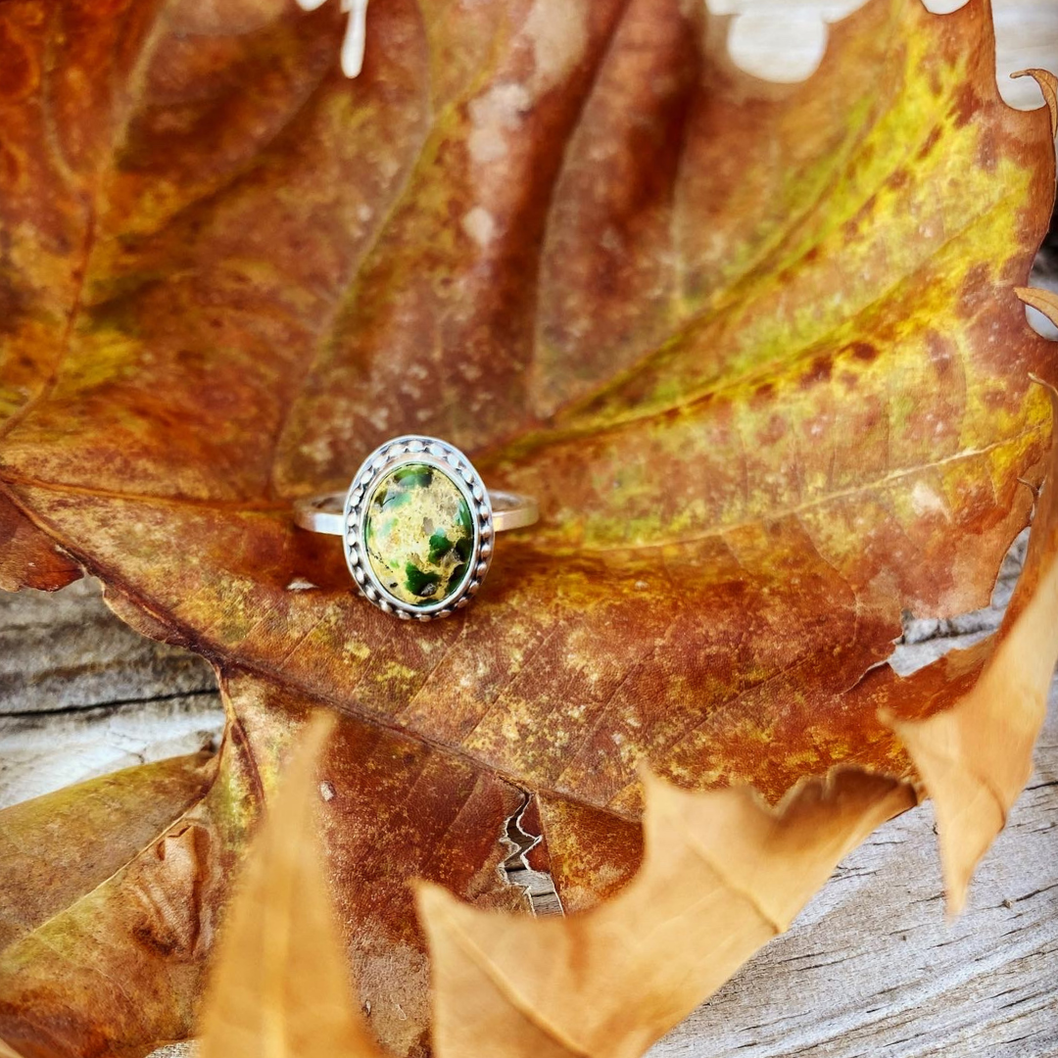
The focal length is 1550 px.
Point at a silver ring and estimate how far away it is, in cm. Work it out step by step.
Location: (417, 527)
Edge pixels: (294, 518), (529, 525)
Span in the image = sqrt((529 - 294)^2 + (525 - 518)^2) = 235 px
Real span: about 2.0 cm
Depth = focal length * real span / span in the image = 1550 * 2.0 / 235 = 13.2 cm
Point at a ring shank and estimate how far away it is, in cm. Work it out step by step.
Location: (334, 512)
Edge pixels: (294, 514), (538, 510)
Span in the image = sqrt((538 - 294)^2 + (514 - 510)^2) = 244 px
Real span: about 2.0 cm
Depth = focal length * real span / span in the image = 1550 * 2.0 / 244 = 12.7 cm
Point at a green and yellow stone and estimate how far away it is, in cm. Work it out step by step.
Location: (419, 534)
Edge pixels: (411, 463), (425, 605)
Span in the image = sqrt((425 - 411)^2 + (605 - 463)^2) = 143 px
Real span: about 1.2 cm
Depth = focal length * real span / span in the image = 1550 * 1.2 / 143 = 13.0 cm
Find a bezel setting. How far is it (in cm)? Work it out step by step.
Location: (362, 505)
Edge pixels: (413, 434), (418, 620)
Span in the image = sqrt((418 - 413)^2 + (620 - 434)^2) = 186 px
Real span: about 1.5 cm
Depth = focal length * real span / span in the image = 1550 * 1.5 / 186 = 12.5 cm
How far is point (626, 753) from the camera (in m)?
0.11
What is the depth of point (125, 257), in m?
0.13
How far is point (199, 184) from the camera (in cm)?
12.8
